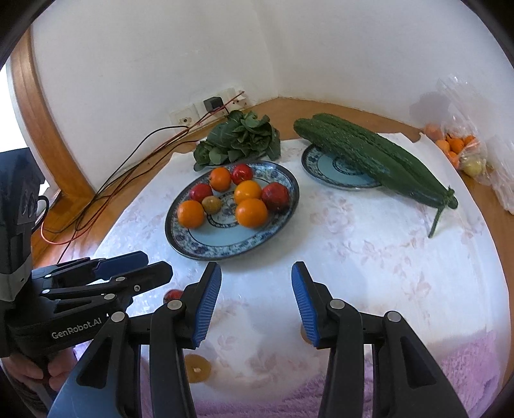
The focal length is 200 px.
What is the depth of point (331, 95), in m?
0.49
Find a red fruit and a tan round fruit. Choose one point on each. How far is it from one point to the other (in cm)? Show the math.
Red fruit: pixel (275, 195), depth ≈ 20.8 cm
Tan round fruit: pixel (199, 368), depth ≈ 11.2 cm
Difference in the image plane ≈ 15.0 cm
Depth difference = 20.8 − 11.2 = 9.6 cm
Distance = √(difference in the image plane² + depth difference²) = √(15.0² + 9.6²) = 17.8 cm
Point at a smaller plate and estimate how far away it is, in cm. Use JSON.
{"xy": [334, 171], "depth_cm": 25.8}
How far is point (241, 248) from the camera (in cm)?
19.7
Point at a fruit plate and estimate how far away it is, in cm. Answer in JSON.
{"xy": [220, 238], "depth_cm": 22.0}
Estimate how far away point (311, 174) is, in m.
0.25
